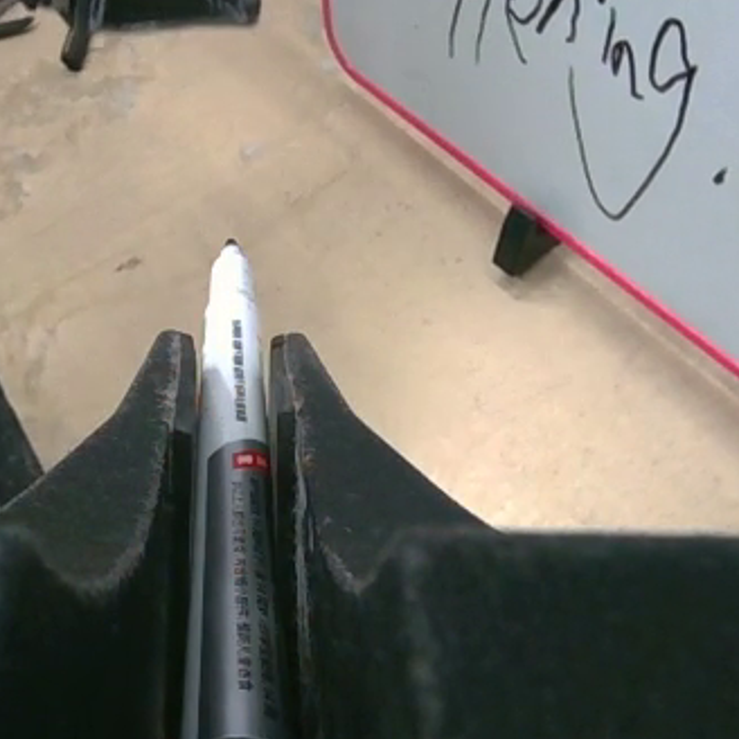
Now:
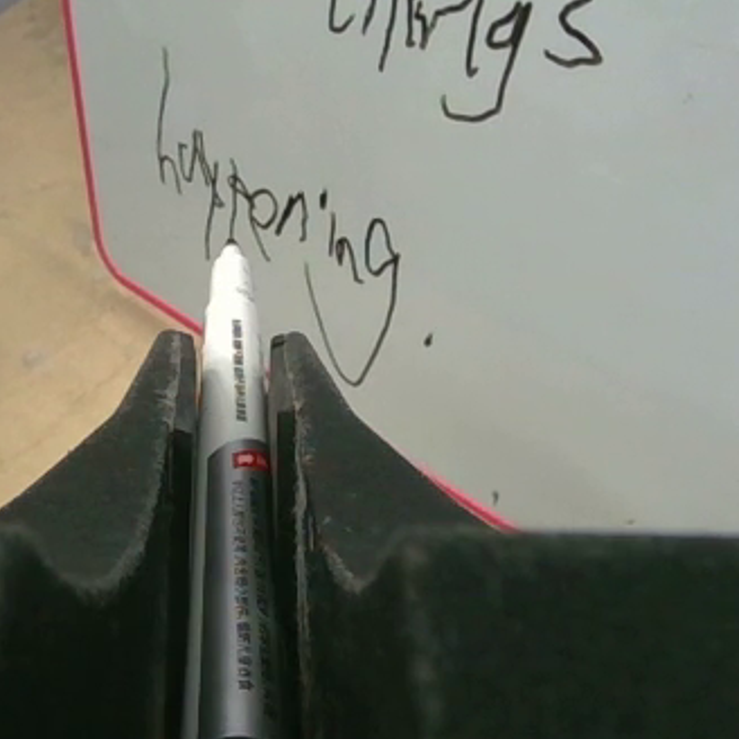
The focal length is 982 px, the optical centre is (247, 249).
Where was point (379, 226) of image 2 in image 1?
[674, 29]
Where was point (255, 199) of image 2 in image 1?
out of view
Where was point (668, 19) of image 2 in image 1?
out of view
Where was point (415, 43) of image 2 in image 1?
out of view
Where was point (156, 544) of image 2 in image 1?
on the gripper
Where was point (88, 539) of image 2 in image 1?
on the gripper
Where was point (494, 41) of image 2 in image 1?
out of view
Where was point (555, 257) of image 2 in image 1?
out of view
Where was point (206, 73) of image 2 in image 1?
out of view
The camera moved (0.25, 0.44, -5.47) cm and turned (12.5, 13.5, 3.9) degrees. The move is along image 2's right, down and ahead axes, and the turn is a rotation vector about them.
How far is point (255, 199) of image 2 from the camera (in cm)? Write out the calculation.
In image 1: out of view, so can't triangulate
Depth ≈ 44.0 cm
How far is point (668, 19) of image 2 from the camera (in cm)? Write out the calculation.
In image 1: out of view, so can't triangulate
Depth ≈ 26.9 cm
